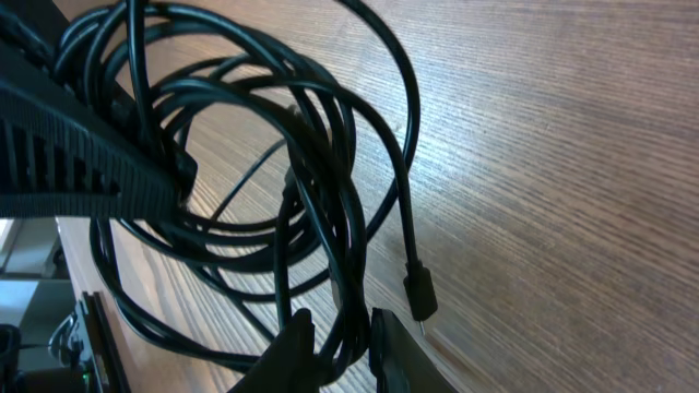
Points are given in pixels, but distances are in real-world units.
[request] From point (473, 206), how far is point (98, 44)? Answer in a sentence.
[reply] A string stretched from point (473, 206) to point (98, 44) would measure 17.5 centimeters.
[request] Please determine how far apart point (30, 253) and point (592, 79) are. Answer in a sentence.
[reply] The distance separating point (30, 253) and point (592, 79) is roughly 254.5 centimeters.
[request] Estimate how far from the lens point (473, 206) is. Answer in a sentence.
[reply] In camera coordinates, point (473, 206) has a depth of 19.4 centimeters.
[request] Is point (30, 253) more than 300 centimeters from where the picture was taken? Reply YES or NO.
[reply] NO
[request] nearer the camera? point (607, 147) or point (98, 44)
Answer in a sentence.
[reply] The nearer to the camera, of point (607, 147) and point (98, 44), is point (98, 44).
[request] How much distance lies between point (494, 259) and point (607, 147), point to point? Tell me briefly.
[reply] Straight-line distance, point (494, 259) to point (607, 147): 7.3 centimeters.
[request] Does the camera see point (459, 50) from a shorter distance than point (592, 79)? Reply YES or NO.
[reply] NO
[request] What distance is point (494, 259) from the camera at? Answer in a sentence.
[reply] The distance from the camera to point (494, 259) is 18.1 centimeters.
